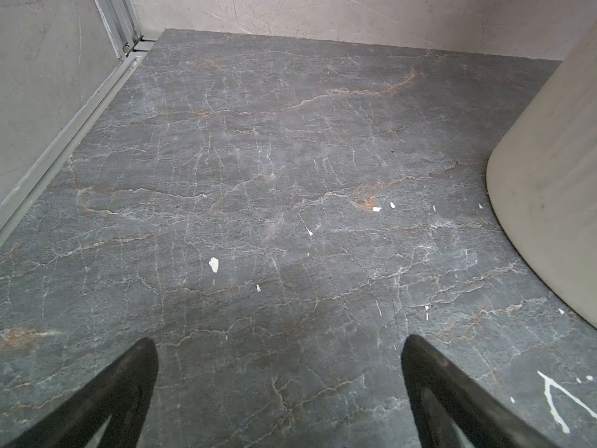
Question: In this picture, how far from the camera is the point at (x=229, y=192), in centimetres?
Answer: 19.9 centimetres.

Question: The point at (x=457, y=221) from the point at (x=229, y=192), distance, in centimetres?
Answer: 18.1 centimetres.

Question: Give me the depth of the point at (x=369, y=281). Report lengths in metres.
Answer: 0.173 metres.

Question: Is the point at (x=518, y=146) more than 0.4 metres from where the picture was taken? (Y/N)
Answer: N.

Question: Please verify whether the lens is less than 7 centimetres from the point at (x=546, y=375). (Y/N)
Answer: N.

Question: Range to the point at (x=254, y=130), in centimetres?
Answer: 23.9 centimetres.

